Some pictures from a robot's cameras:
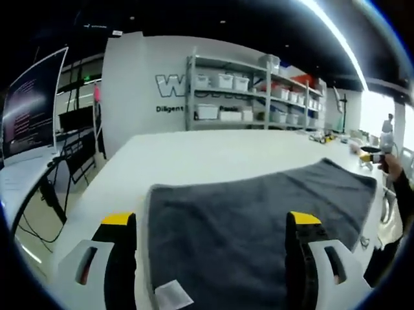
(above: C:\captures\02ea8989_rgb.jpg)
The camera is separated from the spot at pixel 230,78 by 2.0 metres.
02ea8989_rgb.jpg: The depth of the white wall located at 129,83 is 2.0 metres.
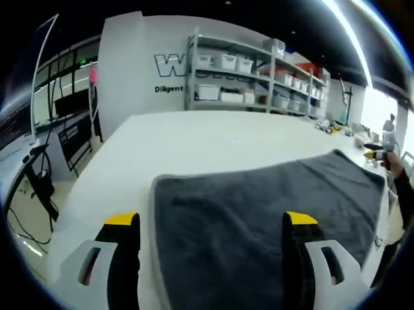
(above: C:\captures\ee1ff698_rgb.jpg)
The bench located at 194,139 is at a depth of 0.4 metres.
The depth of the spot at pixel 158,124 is 0.6 metres.
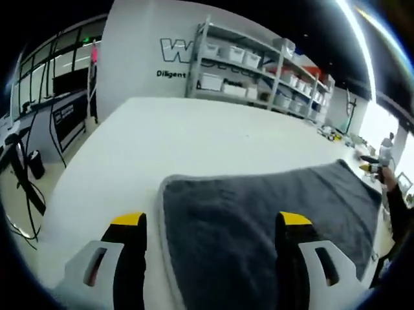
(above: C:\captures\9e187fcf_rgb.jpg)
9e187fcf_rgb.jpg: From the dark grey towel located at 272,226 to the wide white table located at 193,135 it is 0.3 metres.
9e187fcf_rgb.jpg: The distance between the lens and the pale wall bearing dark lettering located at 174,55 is 1.9 metres.
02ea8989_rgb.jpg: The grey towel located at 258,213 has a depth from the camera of 0.2 metres.
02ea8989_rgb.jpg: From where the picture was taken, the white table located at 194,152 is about 0.6 metres away.
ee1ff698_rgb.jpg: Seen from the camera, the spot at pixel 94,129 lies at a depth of 1.7 metres.
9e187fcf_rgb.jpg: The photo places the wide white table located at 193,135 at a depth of 0.4 metres.
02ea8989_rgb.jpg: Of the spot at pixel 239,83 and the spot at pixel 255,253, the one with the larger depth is the spot at pixel 239,83.
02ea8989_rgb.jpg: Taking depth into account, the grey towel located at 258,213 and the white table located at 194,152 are 0.4 metres apart.
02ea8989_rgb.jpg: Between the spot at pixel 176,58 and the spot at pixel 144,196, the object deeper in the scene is the spot at pixel 176,58.
